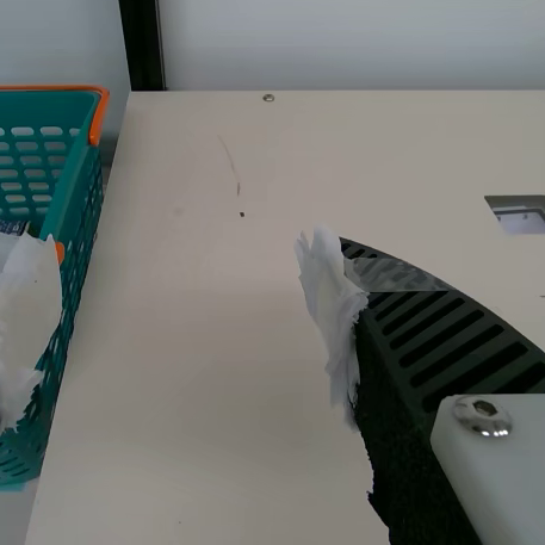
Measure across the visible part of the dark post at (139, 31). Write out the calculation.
Actual span ≈ 4.2 cm
Edges: (124, 33), (159, 29)
Apparent span = √((159 − 124)² + (33 − 29)²) = 35 px
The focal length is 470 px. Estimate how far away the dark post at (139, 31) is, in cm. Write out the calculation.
Distance from the camera = focal length × actual span ÷ apparent span = 470 × 4.2 ÷ 35 = 56.4 cm
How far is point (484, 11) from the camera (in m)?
0.562
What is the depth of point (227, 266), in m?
0.386
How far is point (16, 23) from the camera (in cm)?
56.3
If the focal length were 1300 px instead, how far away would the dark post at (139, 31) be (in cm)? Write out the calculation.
Distance from the camera = focal length × actual span ÷ apparent span = 1300 × 4.2 ÷ 35 = 156.0 cm
